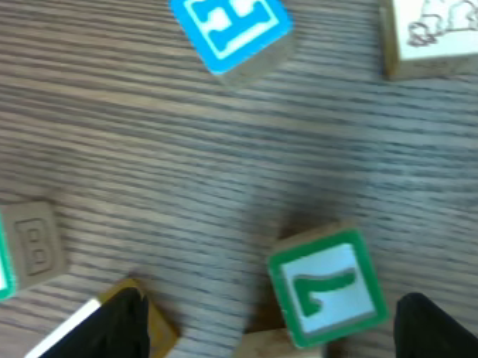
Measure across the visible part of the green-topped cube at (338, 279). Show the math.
Actual size: about 2.9 cm
Endpoints: (279, 299), (372, 268)
Size in the image = sqrt((372 - 279)^2 + (299 - 268)^2) = 98 px
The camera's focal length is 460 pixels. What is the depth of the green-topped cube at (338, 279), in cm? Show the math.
Distance = focal length * actual size / size in the image = 460 * 2.9 / 98 = 13.6 cm
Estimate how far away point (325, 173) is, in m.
0.168
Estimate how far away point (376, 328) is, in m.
0.164
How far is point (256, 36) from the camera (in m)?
0.142
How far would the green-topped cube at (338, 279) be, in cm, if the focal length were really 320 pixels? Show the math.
Distance = focal length * actual size / size in the image = 320 * 2.9 / 98 = 9.5 cm
